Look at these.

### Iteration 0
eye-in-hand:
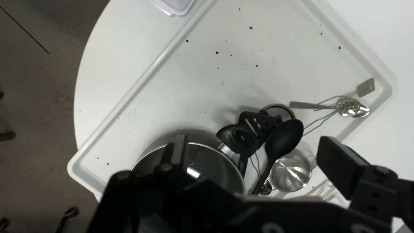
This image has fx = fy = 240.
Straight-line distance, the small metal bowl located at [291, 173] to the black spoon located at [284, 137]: 0.097m.
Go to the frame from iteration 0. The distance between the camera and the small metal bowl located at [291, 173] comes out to 0.552m.
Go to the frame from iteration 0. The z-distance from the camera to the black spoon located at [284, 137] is 0.515m.

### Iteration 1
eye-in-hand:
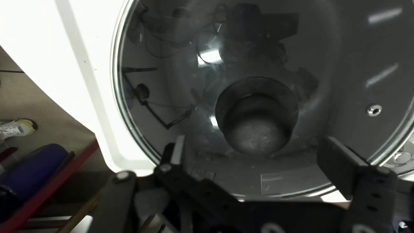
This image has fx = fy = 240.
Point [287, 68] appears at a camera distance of 0.302m.
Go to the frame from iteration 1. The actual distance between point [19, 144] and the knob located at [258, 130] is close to 1.966m.
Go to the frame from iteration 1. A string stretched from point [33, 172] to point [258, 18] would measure 1.547m.
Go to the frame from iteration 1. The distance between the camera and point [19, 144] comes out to 1.612m.
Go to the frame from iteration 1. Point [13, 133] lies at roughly 1.489m from the camera.
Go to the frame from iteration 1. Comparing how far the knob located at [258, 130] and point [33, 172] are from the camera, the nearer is the knob located at [258, 130].
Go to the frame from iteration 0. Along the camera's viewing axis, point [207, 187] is 0.094m out.
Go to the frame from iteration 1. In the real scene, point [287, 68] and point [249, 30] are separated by 0.068m, point to point.
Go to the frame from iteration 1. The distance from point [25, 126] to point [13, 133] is 0.106m.
